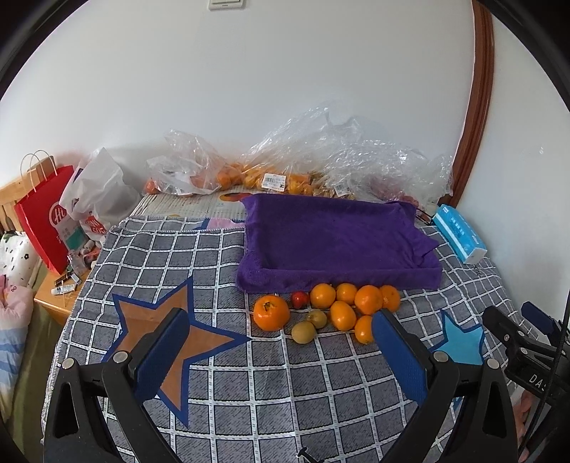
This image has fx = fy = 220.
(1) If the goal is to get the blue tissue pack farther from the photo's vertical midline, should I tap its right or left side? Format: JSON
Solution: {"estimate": "left"}
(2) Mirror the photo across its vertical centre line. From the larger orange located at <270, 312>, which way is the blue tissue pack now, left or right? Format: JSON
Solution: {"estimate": "left"}
